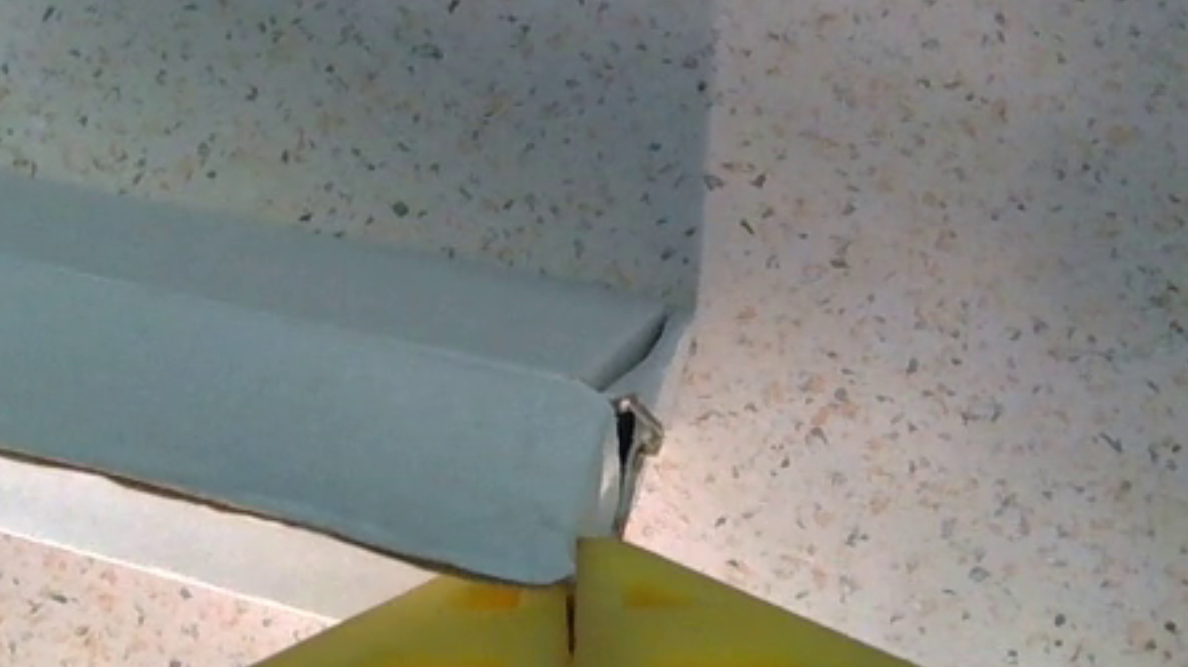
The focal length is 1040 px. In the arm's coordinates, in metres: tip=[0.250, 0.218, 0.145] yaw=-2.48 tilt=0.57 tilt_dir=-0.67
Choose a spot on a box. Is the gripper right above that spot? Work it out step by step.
Box: pixel (184, 362)
Spot straight below the gripper: (667, 426)
Error right in the picture ≈ -0.036 m
Error up in the picture ≈ 0.022 m
Picture right, in the arm's axes = (cos(yaw), sin(yaw)) = (cos(-2.48), sin(-2.48)) = (-0.789, -0.614)
Picture up, in the arm's axes = (-sin(yaw), cos(yaw)) = (0.614, -0.789)
Move = error right · picture right + error up · picture up = -0.036 · (-0.789, -0.614) + 0.022 · (0.614, -0.789) = (0.042, 0.005) m
Goal = tip + move = (0.250, 0.218) + (0.042, 0.005) = (0.292, 0.223) m
Length of the move = √(0.042² + 0.005²) = 0.042 m
Lined up (within 0.02 m)? 0.042 ≥ 0.02, so no
